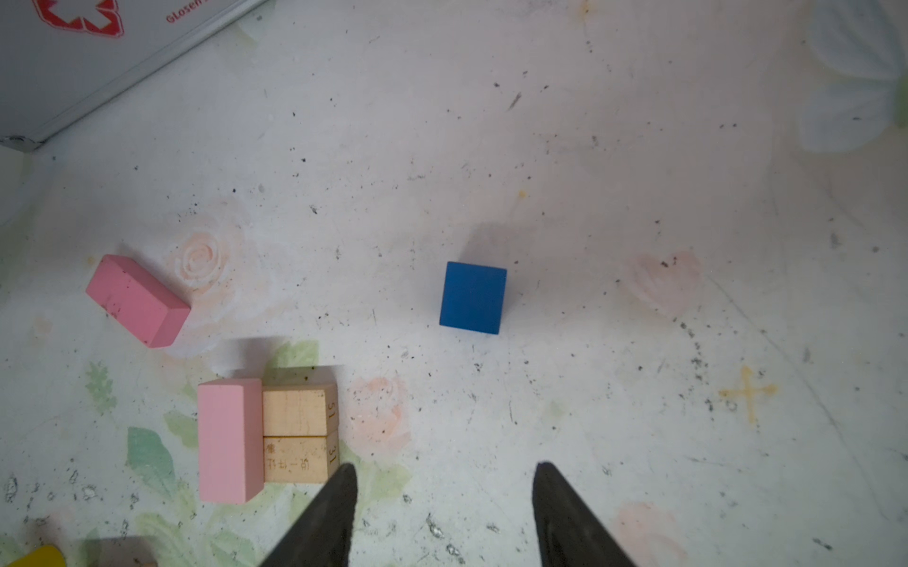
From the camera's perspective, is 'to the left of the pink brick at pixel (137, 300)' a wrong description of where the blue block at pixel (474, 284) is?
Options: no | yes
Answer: yes
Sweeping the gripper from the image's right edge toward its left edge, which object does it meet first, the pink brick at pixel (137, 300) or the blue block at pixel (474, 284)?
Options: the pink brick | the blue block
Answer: the blue block
